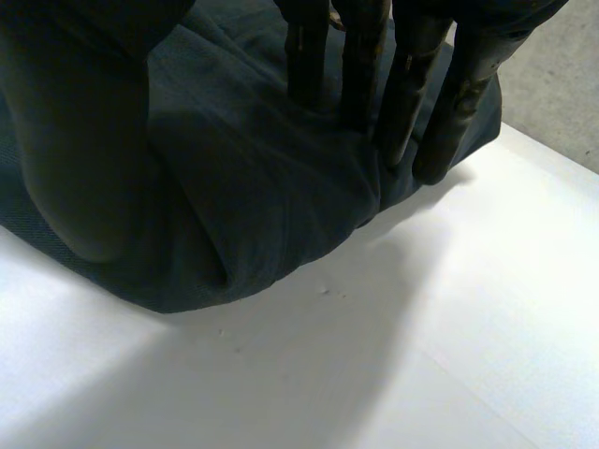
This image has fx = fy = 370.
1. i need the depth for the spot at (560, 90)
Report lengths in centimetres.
51.6cm.
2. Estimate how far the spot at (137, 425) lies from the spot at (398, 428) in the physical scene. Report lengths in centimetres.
7.5cm.
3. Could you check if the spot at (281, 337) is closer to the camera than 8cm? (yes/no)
No.
